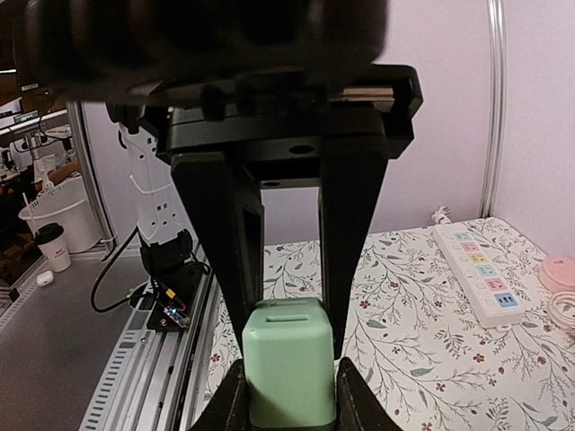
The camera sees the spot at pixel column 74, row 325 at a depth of 0.460 m.
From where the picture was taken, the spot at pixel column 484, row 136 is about 0.667 m away.
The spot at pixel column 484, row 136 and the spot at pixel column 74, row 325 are 1.028 m apart.
